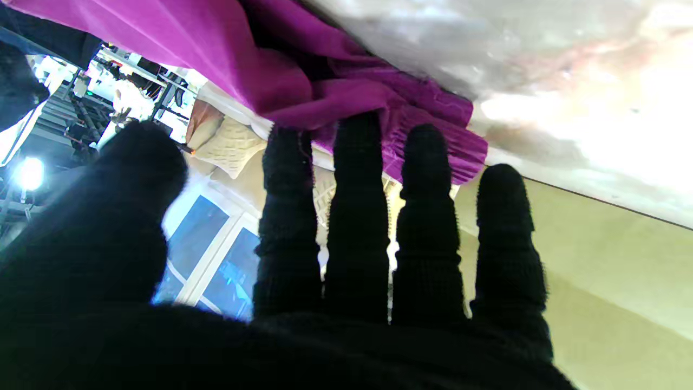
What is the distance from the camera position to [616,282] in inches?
6.80

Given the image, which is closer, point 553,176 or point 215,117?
point 553,176

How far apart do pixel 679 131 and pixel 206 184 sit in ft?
3.595

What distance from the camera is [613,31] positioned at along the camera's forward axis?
0.250 feet

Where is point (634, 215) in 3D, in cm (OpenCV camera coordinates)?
(17.2, 1.5, 17.6)

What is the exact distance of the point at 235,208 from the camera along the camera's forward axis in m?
0.896

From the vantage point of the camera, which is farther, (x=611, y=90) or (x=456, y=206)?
(x=456, y=206)

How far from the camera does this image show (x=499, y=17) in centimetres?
9.1

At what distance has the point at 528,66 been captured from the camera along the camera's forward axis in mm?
106

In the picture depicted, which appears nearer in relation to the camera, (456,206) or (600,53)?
(600,53)

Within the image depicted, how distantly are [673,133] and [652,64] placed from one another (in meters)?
0.039

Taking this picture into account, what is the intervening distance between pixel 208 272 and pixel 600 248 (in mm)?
887

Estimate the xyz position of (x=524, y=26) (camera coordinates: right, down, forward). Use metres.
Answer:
(0.054, -0.050, 0.090)

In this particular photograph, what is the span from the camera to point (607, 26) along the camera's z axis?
0.249 ft

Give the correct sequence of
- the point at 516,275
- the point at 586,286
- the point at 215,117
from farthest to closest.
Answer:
the point at 215,117, the point at 586,286, the point at 516,275

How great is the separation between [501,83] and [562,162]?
0.248 ft

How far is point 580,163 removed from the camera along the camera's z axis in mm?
156

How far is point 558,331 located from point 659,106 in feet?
0.475

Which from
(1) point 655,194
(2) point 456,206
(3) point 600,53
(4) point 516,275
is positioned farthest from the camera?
(2) point 456,206

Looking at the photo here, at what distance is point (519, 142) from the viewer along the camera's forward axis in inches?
6.70

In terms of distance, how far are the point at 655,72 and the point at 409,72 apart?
0.300ft

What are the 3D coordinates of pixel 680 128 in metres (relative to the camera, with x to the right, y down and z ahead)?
(0.112, -0.021, 0.098)

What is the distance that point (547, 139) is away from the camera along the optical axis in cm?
15.1
